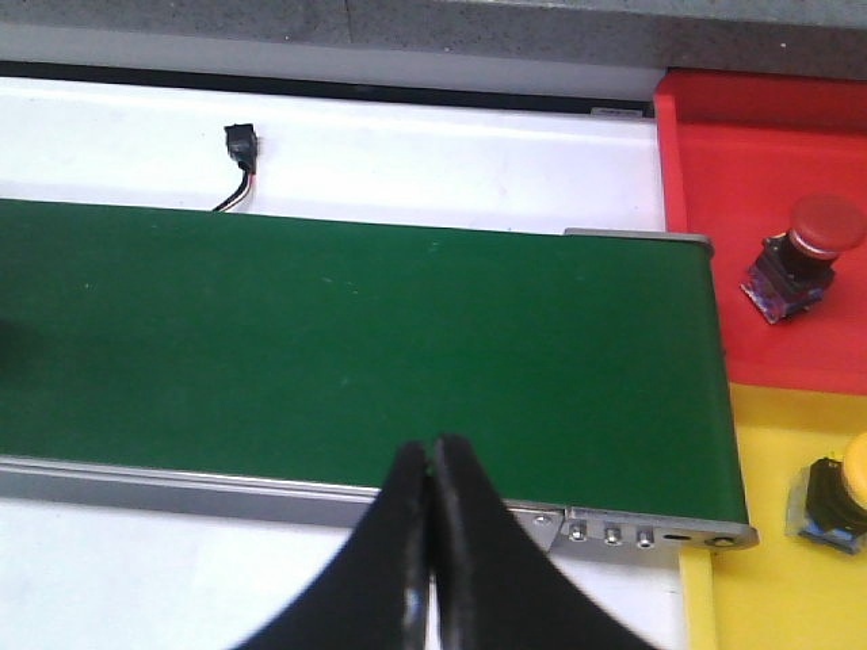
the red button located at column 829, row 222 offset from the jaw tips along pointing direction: 9.8 in
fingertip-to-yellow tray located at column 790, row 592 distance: 11.4 in
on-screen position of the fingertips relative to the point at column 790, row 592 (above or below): above
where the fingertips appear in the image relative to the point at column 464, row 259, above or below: below
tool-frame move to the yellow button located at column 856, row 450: 7.1 in right; 3.4 in down; 6.0 in forward
